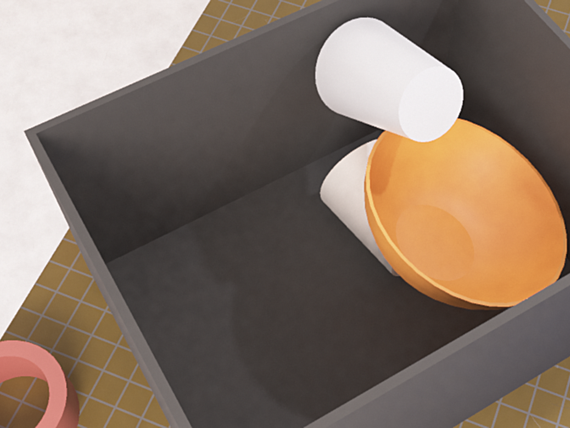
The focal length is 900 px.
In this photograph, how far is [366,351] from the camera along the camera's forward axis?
801 mm

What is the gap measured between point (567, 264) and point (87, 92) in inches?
59.51

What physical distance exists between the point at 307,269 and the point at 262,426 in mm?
154

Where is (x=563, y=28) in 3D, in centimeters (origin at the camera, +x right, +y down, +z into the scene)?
(30.9, -20.6, 98.8)

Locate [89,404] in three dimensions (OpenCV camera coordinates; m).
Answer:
(-0.169, 0.165, 0.787)

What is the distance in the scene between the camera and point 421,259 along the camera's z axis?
745 mm

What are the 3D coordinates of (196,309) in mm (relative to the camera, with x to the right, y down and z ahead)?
(-81, 87, 826)

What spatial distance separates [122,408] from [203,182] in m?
0.212

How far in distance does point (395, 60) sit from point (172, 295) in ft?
1.016

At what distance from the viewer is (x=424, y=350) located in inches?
31.51

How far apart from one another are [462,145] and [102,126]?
306 millimetres

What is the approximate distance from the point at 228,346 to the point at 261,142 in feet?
0.614

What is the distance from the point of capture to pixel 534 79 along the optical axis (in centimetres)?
75.5

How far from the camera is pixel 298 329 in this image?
32.02 inches

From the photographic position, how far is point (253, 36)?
0.705 meters

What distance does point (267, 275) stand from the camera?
84.2cm

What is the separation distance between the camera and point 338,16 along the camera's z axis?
738 mm

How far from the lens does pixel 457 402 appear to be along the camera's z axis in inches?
27.33
